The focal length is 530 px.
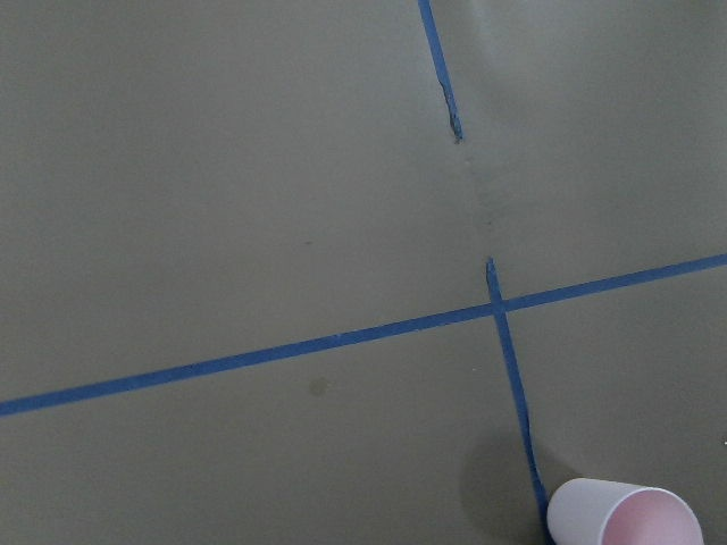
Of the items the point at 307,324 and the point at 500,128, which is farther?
the point at 500,128

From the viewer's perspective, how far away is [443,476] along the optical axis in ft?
1.32

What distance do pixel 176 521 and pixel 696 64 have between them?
1.983ft

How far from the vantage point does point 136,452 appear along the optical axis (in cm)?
36.8

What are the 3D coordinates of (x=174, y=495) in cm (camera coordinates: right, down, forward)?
(-13.2, 15.4, 36.8)

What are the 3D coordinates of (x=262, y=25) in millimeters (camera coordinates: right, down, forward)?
(-83, -207, 436)

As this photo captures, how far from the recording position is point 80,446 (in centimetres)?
36.2

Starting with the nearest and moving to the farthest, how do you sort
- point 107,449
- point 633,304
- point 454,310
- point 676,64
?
point 107,449 → point 454,310 → point 633,304 → point 676,64

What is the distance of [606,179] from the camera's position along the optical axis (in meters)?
0.47

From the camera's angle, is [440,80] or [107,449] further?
[440,80]

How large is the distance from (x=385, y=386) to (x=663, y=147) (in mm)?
340

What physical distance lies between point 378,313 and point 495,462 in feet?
0.48

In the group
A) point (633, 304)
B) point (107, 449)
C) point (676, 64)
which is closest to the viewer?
point (107, 449)

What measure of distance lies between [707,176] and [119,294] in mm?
518

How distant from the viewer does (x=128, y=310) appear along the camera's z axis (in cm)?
38.1

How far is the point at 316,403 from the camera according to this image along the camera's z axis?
1.295 feet

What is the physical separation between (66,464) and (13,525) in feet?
0.16

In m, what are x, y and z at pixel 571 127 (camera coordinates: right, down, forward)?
(0.186, -0.133, 0.473)

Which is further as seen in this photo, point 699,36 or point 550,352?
point 699,36

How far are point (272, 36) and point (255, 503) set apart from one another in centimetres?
36.5

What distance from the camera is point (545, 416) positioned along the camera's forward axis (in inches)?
16.74

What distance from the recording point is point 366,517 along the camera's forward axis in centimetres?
38.8

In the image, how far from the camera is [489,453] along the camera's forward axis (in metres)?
0.41
